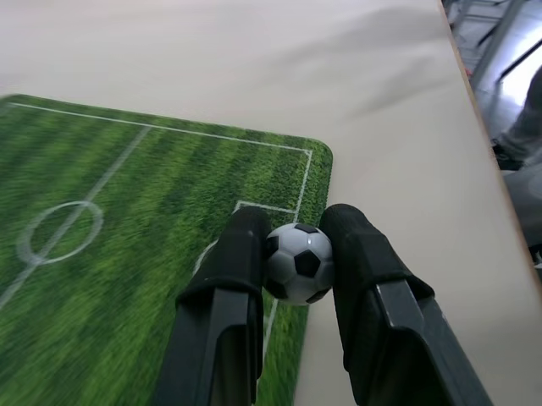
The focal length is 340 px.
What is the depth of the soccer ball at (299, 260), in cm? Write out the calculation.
True span ≈ 2.1 cm
Endpoints: (299, 223), (299, 304)
Span in the image = 304 - 223 = 81 px
Distance from the camera = focal length * true span / span in the image = 340 * 2.1 / 81 = 8.8 cm
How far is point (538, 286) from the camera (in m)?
0.131
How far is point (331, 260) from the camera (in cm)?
8.4
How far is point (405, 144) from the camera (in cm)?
19.5
